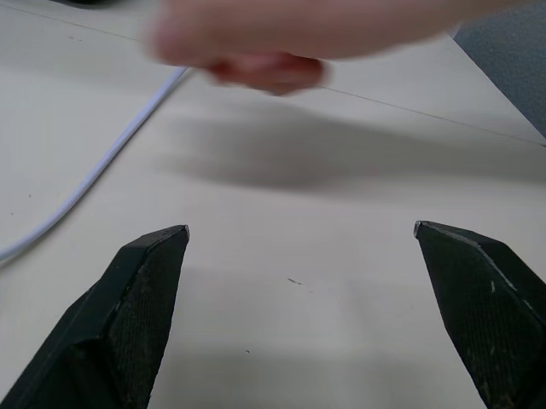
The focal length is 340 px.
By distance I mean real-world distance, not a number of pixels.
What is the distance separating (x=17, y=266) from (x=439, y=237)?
0.472ft

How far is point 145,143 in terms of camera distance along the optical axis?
7.02 inches

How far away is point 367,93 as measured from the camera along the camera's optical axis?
27.0cm

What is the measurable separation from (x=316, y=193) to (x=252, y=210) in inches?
1.53

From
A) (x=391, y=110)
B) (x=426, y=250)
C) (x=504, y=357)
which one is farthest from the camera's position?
(x=391, y=110)

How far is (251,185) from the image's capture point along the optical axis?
0.579ft

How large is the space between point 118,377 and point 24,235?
0.102 m

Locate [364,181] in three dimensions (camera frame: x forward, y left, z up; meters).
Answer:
(0.195, -0.056, 0.013)

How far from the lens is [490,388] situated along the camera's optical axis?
68 mm

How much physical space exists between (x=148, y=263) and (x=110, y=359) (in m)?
0.020

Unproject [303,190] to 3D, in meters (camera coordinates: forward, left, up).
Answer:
(0.181, -0.019, 0.007)

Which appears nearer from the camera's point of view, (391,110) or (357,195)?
(357,195)

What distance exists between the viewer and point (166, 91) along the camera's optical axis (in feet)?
0.699

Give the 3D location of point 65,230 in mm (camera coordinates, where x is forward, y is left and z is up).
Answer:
(138, 84, -11)

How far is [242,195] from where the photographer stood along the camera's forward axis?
169 mm

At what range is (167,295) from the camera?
84 mm

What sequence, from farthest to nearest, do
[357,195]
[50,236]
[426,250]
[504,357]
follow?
[357,195] > [50,236] > [426,250] > [504,357]

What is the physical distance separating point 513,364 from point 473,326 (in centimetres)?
1.2

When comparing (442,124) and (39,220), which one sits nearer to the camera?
(39,220)

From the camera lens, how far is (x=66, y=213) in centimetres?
14.2

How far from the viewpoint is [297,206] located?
0.566ft

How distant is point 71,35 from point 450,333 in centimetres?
29.6

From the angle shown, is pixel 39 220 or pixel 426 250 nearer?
pixel 426 250
